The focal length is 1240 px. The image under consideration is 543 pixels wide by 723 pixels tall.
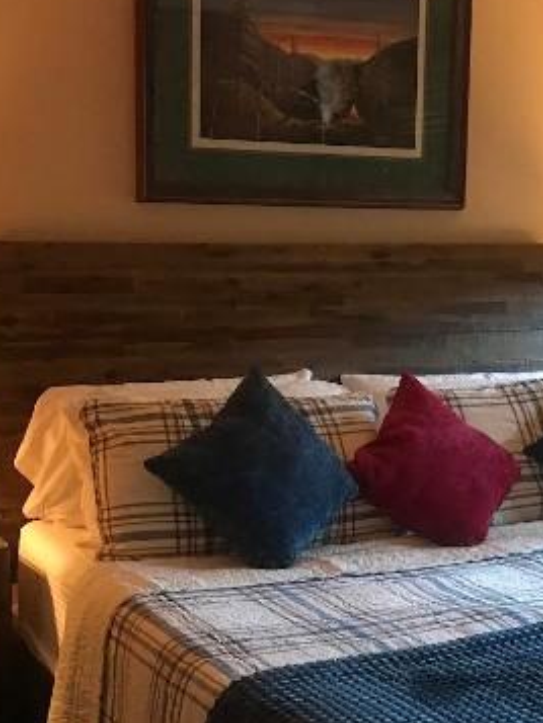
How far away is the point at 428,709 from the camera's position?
6.20ft

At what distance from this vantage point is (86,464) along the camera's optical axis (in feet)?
9.99

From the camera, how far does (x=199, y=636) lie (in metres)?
2.27

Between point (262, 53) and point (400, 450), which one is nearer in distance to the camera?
point (400, 450)

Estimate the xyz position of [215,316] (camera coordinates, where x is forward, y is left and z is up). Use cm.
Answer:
(360, 16, 13)

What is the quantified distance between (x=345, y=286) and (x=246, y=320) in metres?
0.35

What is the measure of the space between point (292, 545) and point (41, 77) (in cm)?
150

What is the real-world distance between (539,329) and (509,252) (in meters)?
0.28

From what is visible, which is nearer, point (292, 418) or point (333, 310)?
point (292, 418)

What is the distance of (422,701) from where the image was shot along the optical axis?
1925 mm

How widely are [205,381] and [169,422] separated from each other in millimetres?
455

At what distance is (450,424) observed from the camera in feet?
10.5

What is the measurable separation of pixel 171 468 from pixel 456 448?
75cm

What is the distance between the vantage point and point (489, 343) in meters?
4.00

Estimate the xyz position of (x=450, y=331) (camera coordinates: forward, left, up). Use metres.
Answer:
(3.93, -0.57, 0.10)

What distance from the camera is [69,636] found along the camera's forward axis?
2.62m

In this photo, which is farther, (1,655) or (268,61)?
(268,61)

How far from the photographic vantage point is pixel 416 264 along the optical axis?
3889 mm

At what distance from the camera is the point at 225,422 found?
2.99m

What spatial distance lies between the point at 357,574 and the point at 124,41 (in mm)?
1692

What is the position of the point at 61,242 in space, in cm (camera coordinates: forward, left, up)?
(346, 58, 33)
